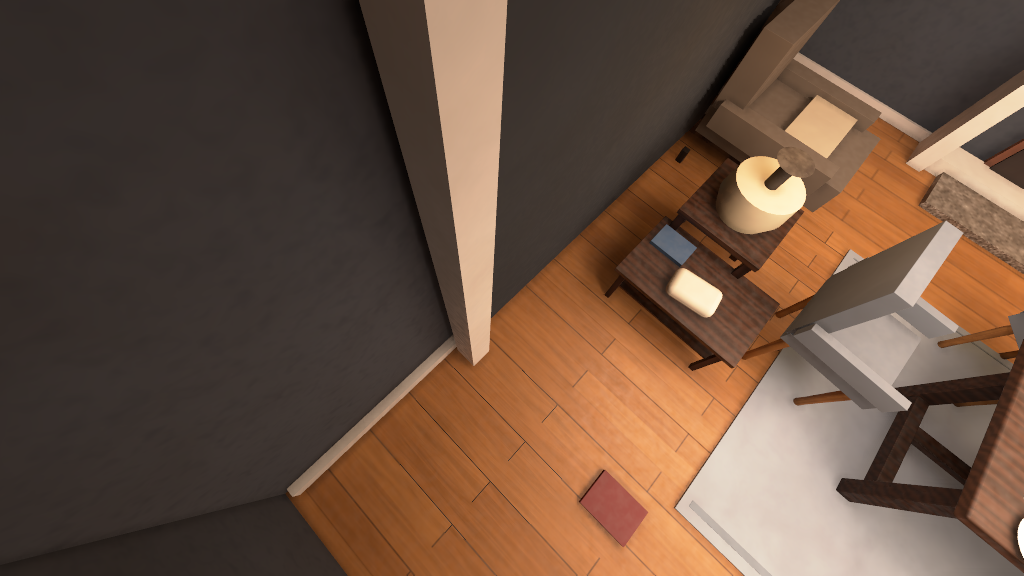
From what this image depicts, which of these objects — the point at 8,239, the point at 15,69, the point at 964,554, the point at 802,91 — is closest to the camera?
the point at 15,69

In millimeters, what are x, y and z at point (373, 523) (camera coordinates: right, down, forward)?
(-716, 1217, 1995)

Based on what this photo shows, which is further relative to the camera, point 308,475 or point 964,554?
point 964,554

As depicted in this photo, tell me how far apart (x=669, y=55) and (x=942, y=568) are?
3.01 meters

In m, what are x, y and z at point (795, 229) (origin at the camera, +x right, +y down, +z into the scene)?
(2.102, -0.434, 2.864)

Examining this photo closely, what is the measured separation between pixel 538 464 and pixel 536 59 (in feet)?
6.47

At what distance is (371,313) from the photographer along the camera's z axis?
4.357ft

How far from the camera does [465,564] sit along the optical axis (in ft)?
6.42

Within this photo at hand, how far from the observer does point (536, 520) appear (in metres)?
2.05

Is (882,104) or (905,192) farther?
(882,104)

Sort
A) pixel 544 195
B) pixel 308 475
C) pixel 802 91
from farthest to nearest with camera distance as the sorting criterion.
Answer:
pixel 802 91, pixel 308 475, pixel 544 195

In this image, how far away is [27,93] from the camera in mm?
397

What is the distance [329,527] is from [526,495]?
102.4 centimetres

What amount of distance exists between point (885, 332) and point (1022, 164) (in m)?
2.37

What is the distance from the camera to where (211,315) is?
79.1 centimetres

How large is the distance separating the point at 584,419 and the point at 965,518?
5.024ft

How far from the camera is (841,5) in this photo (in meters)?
3.13

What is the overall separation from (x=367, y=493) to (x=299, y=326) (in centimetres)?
140.5

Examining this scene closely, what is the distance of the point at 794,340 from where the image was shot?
78.92 inches

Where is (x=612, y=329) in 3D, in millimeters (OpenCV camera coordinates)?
(644, 266, 2477)

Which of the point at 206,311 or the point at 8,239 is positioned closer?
the point at 8,239

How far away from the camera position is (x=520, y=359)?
236.5 centimetres

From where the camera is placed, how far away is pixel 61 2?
0.37m
